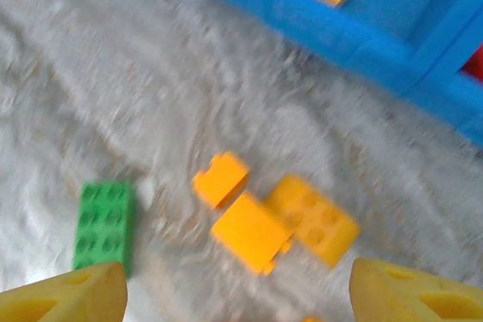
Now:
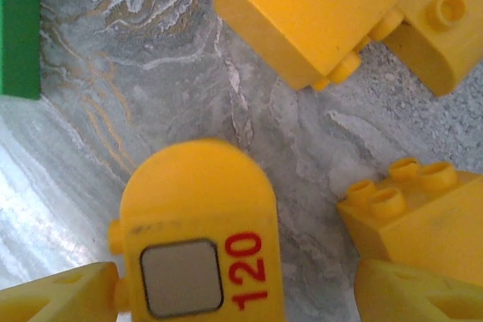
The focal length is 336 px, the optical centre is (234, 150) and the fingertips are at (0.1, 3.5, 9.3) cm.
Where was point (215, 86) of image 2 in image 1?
[215, 270]
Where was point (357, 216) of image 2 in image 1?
out of view
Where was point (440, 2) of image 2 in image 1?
[312, 232]
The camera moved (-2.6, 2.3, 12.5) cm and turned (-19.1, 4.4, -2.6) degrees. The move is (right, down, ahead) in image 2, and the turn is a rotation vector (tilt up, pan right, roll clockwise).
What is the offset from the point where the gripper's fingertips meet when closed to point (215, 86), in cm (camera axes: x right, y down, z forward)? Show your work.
In image 1: (215, 270)
Lens distortion: small
With the camera's turn undone = (215, 270) rotated by (19.1, -4.4, 2.6) degrees = (188, 152)
Shift in y = 152 - 86 = 66 px
Pixels from centre = 152 - 150 = 2 px
Depth = (focal length * move down - pixels from centre * move ahead) / shift = (336 * 2.3 - 2 * 12.5) / 66 = (772.8 - 25) / 66 = 747.8 / 66 = 11.3 cm
Right of the camera = (x - centre x) * depth / focal length = (215 - 234) * 11.3 / 336 = -0.6 cm
Down from the camera = (y - centre y) * depth / focal length = (86 - 150) * 11.3 / 336 = -2.2 cm
From the fingertips = (right, down, depth) - fingertips = (-0.6, -2.2, 11.3) - (0.1, 3.5, 9.3) = (-0.7, -5.7, 2.0) cm
Between the fingers? no
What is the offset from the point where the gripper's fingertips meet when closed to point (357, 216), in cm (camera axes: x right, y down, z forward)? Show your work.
In image 1: out of view, so can't triangulate
Depth by eye ~ 10.2 cm
Right of the camera = (x - centre x) * depth / focal length = (357 - 234) * 10.2 / 336 = 3.7 cm
Down from the camera = (y - centre y) * depth / focal length = (216 - 150) * 10.2 / 336 = 2.0 cm
From the fingertips = (right, down, depth) - fingertips = (3.7, 2.0, 10.2) - (0.1, 3.5, 9.3) = (3.6, -1.5, 0.9) cm
Between the fingers? maybe
